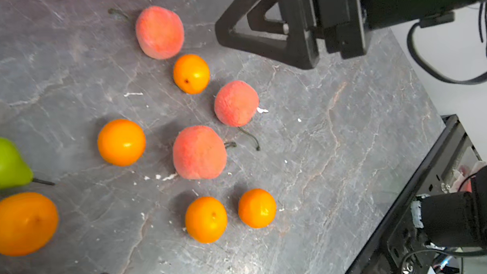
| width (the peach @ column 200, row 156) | 42 mm |
